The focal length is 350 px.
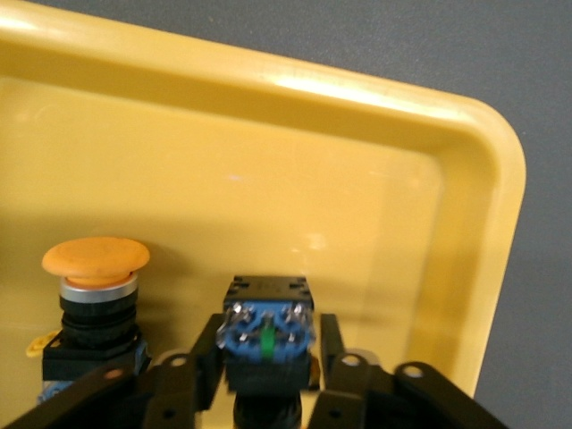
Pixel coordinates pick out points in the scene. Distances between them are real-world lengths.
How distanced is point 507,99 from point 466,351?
132 millimetres

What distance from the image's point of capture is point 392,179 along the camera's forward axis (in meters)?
0.179

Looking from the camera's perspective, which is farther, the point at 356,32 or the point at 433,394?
the point at 356,32

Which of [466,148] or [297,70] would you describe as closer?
[297,70]

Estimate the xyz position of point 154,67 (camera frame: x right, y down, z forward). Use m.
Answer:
(-0.051, -0.057, 0.131)

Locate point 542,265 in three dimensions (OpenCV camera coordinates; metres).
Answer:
(0.148, 0.029, 0.200)

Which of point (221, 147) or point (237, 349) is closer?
point (237, 349)

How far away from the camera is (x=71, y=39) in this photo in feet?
0.408

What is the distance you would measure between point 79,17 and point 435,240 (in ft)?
0.613

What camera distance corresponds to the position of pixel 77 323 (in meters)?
0.136

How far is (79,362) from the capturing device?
137 mm

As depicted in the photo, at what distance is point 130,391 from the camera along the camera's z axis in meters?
0.107

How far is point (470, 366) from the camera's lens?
0.169m

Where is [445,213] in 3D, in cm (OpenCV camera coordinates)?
(8.3, -0.1, 18.2)

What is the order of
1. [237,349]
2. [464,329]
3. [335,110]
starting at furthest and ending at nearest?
[464,329] → [335,110] → [237,349]

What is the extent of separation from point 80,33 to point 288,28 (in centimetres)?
8.7

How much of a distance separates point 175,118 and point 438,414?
0.151 m

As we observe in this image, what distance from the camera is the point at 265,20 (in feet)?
0.527

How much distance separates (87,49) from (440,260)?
0.185 metres

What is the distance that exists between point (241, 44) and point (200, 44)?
0.036 metres

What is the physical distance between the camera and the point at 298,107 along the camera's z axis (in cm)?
14.8

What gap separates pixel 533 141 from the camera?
0.188 meters

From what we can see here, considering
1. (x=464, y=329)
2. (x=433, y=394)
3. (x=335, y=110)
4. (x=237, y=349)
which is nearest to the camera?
(x=433, y=394)
